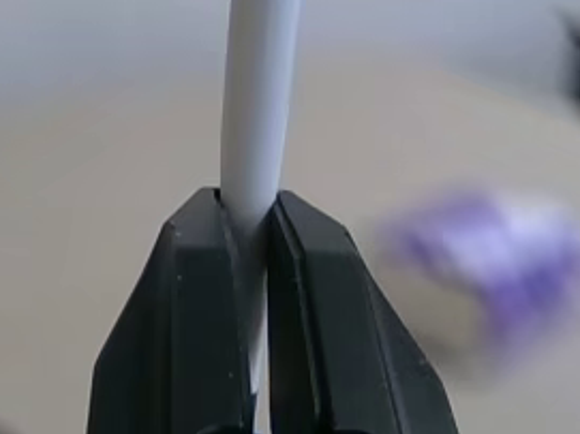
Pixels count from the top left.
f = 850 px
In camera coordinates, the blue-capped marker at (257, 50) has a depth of 11.8cm.
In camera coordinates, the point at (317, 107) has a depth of 105.8cm.
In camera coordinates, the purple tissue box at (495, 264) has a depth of 56.5cm.
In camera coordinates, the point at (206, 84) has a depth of 114.3cm.
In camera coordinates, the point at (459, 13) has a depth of 132.9cm.
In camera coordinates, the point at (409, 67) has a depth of 121.6cm.
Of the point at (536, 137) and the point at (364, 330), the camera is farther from the point at (536, 137).
